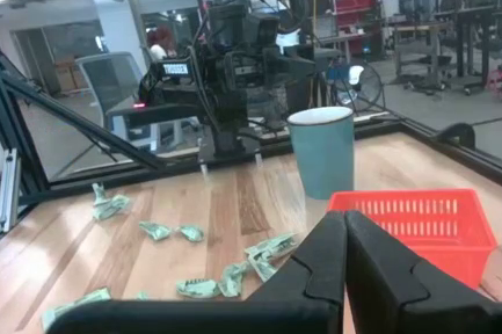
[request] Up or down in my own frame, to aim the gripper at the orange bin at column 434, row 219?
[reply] Down.
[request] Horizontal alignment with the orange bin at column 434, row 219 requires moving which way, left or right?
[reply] Right.
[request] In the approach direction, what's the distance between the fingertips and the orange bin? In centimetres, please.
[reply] Around 25.3 centimetres.
